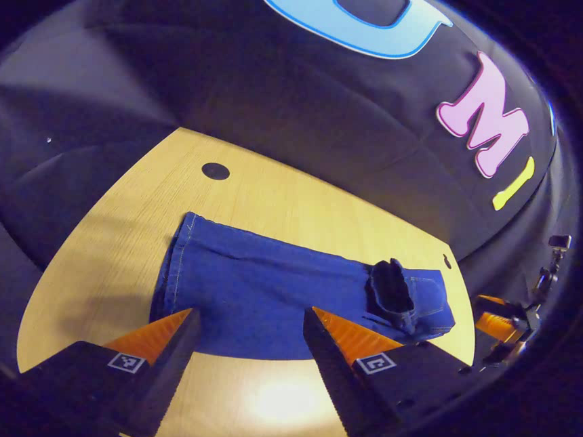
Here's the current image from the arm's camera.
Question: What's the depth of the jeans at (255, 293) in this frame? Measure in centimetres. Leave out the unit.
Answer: 27.0

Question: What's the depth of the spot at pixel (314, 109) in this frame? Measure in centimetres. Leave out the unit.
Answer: 35.5

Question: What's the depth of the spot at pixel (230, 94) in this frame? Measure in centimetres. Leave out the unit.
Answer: 33.4

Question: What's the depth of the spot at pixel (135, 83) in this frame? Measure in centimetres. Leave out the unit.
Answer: 26.0

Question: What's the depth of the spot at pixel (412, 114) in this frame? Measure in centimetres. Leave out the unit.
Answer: 33.0

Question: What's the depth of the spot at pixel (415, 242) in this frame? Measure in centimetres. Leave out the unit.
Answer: 59.7

